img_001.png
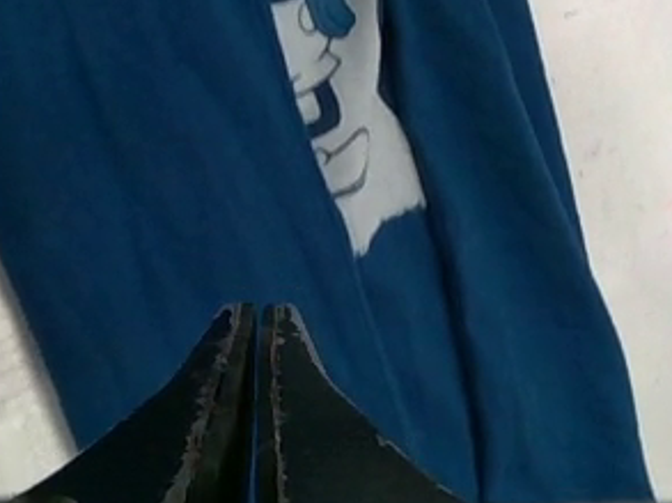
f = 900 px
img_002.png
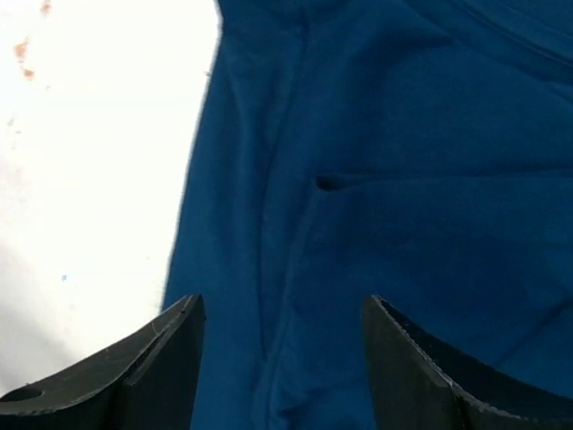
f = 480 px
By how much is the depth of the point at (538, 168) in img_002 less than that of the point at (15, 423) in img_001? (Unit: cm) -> 3.0cm
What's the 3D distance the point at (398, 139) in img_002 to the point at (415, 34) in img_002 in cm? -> 3.9cm
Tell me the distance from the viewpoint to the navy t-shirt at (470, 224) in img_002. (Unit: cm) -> 18.4cm
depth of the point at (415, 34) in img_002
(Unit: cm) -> 17.9cm
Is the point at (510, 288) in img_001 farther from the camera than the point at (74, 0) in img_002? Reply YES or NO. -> YES
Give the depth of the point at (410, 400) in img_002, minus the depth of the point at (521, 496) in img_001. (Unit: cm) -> -24.3cm
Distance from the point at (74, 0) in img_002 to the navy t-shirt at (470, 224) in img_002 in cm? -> 22.0cm
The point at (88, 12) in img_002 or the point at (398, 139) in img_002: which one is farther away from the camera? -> the point at (88, 12) in img_002
